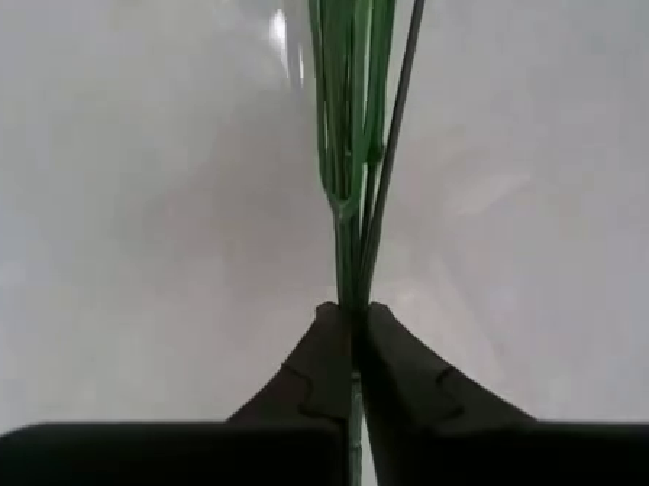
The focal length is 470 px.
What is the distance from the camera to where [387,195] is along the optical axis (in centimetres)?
14.9

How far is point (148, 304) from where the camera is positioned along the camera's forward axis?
144 mm

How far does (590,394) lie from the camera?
0.574 ft

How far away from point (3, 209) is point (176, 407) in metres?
0.081

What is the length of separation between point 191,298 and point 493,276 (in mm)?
100

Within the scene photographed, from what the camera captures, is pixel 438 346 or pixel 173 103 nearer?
pixel 173 103

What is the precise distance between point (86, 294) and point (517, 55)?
0.151 m

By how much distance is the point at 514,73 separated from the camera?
0.478 feet

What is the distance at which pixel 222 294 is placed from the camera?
0.147m

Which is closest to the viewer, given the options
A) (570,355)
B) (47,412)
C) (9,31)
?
(9,31)

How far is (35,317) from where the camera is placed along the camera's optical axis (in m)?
0.140

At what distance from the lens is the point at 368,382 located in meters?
0.087

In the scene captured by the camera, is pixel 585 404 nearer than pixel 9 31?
No

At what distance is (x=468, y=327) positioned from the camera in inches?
6.38

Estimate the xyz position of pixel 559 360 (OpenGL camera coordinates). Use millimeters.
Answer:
(85, -43, -170)

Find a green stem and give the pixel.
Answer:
[346,116]

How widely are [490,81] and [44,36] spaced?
0.424ft

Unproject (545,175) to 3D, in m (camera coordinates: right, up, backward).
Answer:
(0.072, 0.022, -0.154)
